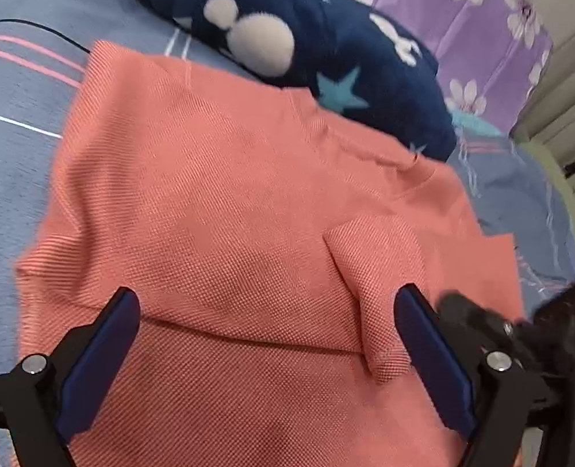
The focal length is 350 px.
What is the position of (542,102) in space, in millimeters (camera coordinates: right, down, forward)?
(1135, -531, 1181)

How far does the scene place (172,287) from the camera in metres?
0.144

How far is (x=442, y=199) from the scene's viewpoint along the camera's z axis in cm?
31.4

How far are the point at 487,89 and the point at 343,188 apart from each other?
40.45 inches

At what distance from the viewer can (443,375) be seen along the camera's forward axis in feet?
0.269

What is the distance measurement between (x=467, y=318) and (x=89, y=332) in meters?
0.158

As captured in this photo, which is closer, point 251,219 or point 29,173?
point 29,173

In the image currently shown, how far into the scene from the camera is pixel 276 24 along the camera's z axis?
24.3 cm

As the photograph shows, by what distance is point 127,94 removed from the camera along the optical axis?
169mm

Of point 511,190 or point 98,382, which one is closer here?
point 98,382

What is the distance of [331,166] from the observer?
9.99 inches

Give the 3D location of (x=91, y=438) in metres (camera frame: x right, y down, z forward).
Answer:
(-0.068, 0.076, 0.098)

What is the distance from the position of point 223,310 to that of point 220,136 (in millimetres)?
104

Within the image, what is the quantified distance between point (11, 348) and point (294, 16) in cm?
28.5

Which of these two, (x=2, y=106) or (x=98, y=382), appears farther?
(x=2, y=106)

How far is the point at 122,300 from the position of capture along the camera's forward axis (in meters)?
0.101

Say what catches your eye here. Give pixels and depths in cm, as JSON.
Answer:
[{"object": "white pompom", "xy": [262, 44], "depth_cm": 25.3}, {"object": "coral knit shirt", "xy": [228, 211], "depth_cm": 18.1}]

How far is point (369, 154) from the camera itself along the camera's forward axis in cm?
27.9
